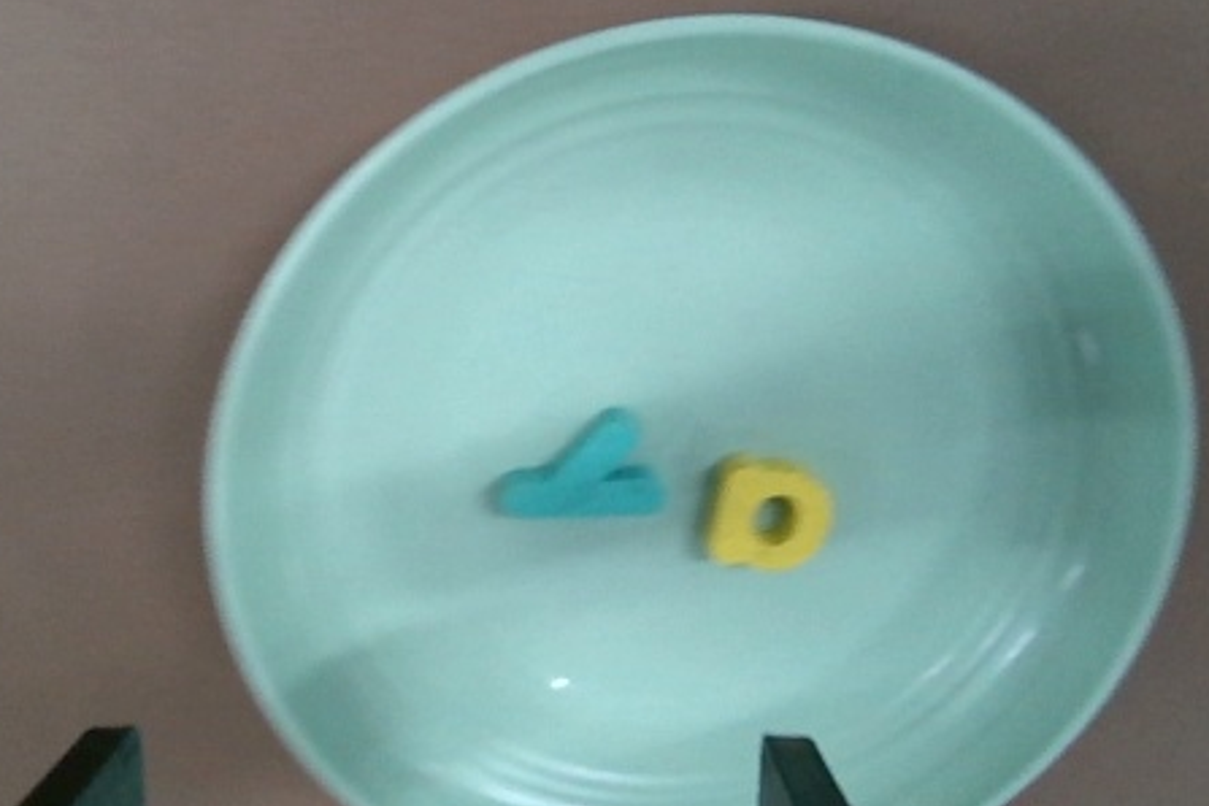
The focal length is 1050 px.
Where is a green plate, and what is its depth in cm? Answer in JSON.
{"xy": [1012, 263], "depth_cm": 21.1}
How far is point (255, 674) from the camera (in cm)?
21.6
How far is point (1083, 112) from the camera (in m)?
0.214
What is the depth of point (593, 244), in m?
0.215
